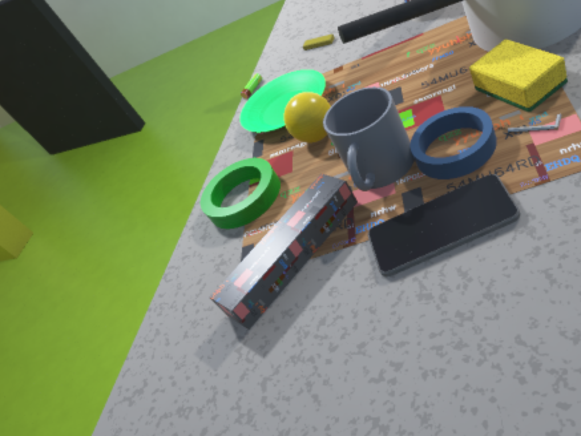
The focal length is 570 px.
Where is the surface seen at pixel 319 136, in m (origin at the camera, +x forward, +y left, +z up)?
(0.776, -0.040, 0.109)

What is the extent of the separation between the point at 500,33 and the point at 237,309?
478mm

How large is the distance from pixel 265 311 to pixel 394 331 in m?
0.16

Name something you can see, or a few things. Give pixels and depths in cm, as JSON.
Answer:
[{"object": "pot", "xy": [517, 4], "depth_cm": 68.0}, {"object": "phone", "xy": [442, 225], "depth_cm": 57.8}, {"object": "sponge", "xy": [519, 75], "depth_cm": 64.1}]

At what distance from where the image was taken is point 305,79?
912 mm

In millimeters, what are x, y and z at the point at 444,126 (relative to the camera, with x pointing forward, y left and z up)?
(683, -186, 110)

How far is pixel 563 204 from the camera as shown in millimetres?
534

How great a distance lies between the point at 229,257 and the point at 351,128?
219 mm

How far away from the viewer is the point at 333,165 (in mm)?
750

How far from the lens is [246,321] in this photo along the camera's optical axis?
61.3 cm

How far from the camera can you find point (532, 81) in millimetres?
623

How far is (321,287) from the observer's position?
0.61 m

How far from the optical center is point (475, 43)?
78.9 cm

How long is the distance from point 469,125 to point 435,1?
0.17 meters

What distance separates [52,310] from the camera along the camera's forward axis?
2.58 meters
